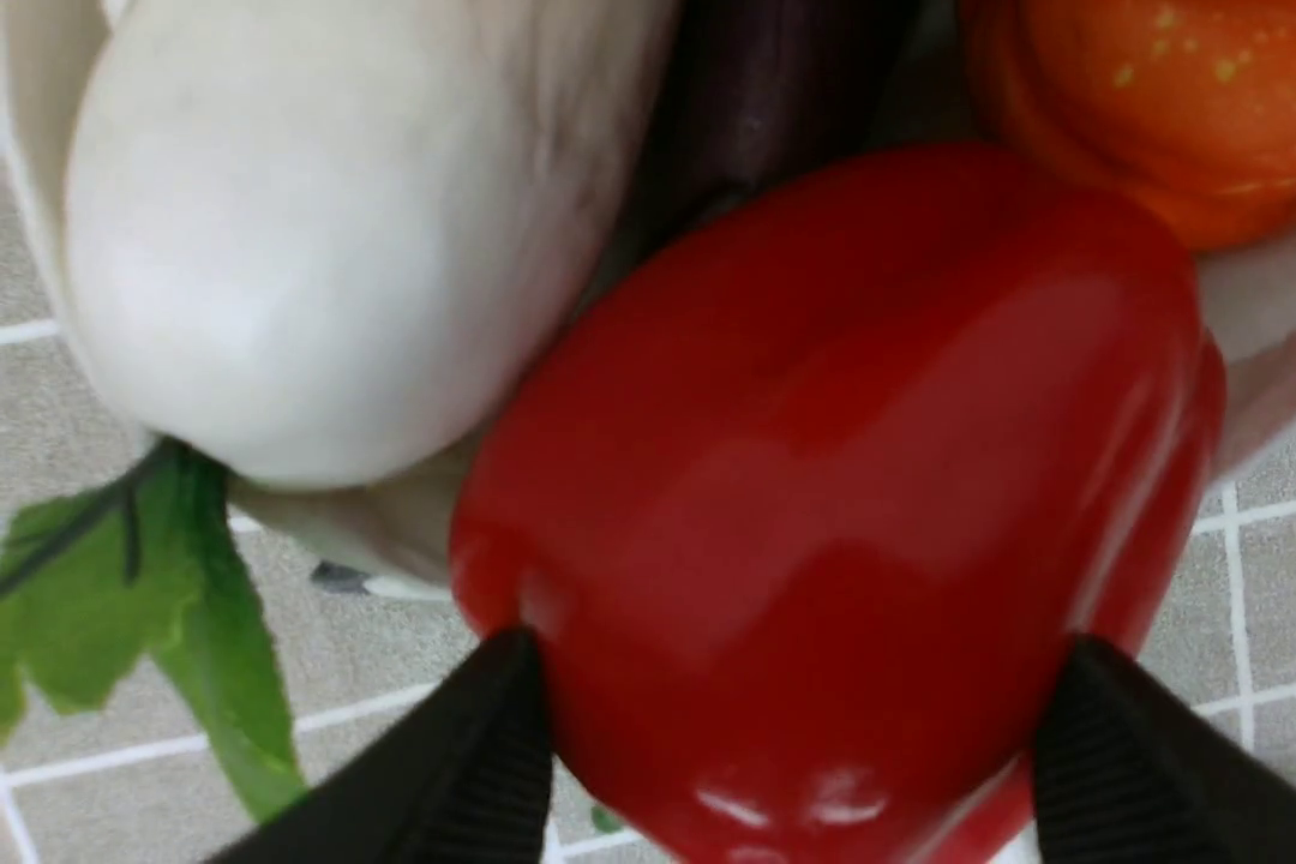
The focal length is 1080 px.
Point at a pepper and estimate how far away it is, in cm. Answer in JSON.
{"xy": [840, 469], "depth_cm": 10.0}
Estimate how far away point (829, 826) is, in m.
0.097
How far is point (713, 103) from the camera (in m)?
0.137
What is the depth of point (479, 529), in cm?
11.5
